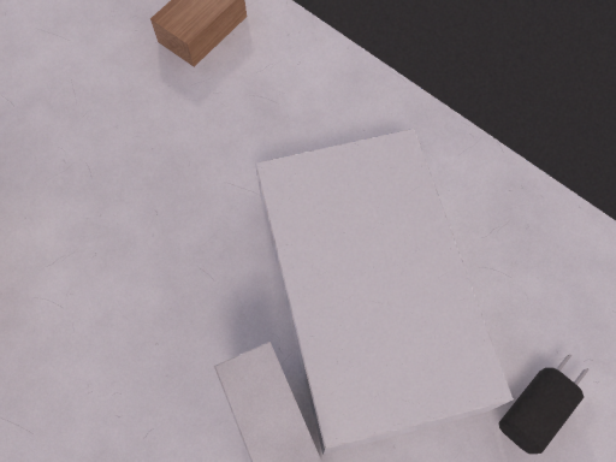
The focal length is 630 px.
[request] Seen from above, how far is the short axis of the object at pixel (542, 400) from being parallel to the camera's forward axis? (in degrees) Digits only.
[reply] 47
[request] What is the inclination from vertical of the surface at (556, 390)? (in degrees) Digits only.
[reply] 89
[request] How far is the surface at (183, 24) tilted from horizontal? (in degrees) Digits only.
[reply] 0
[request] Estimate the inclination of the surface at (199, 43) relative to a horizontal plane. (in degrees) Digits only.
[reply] 89
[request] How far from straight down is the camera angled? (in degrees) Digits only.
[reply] 23
